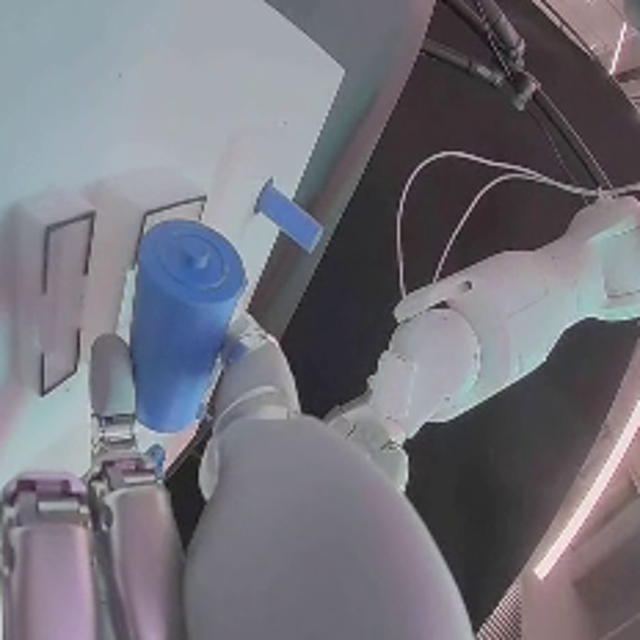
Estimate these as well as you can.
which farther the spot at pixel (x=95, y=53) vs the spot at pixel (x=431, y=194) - The spot at pixel (x=431, y=194)
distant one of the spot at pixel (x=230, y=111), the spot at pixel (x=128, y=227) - The spot at pixel (x=230, y=111)
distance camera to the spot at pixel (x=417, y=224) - 71.1 cm
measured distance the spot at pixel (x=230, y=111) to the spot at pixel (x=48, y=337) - 11.6 cm
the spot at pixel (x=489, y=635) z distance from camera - 145.4 cm
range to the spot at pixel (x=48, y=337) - 9.4 cm
